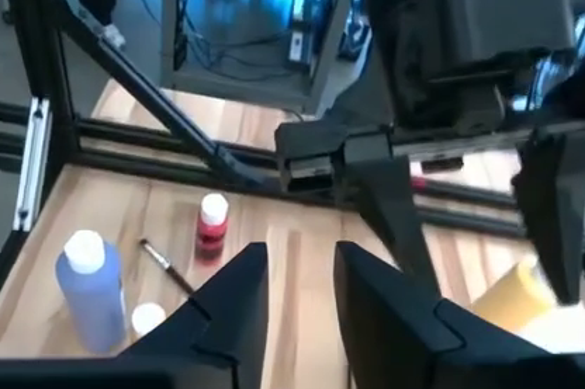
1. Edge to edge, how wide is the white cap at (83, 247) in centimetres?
3.0 cm
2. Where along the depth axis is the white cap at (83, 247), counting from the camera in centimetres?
34.7 cm
